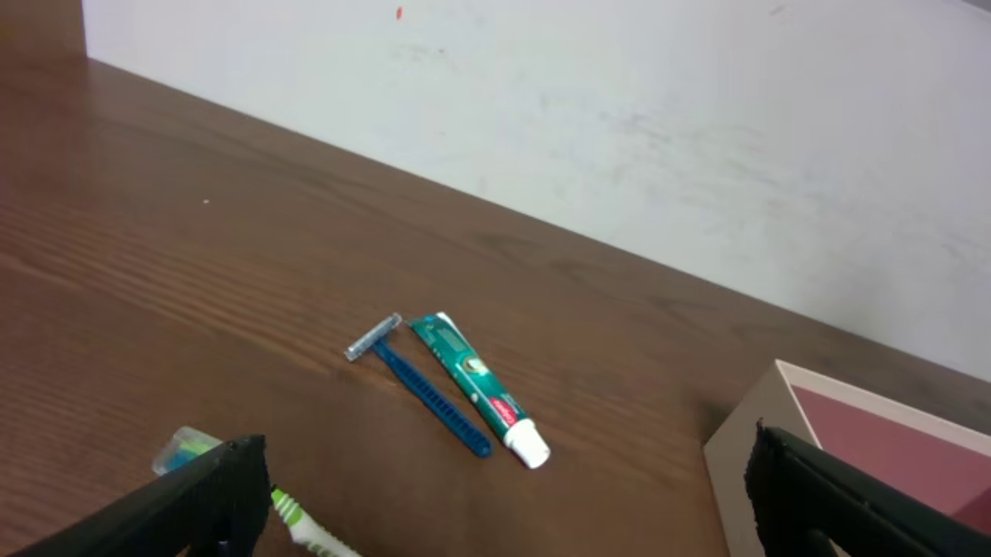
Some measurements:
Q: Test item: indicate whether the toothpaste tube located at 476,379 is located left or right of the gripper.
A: left
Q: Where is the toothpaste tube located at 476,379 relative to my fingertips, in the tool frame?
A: left 0.6 inches, down 5.2 inches, forward 7.8 inches
